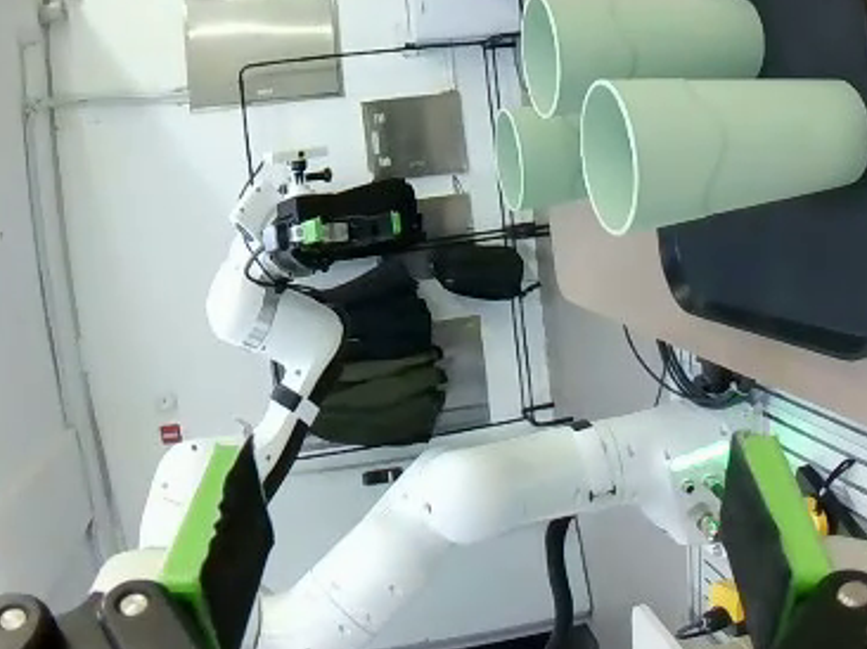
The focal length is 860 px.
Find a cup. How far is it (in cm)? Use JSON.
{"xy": [579, 39], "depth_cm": 53.2}
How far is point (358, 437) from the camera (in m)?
4.039
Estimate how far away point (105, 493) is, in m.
4.029
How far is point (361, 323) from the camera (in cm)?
398.8
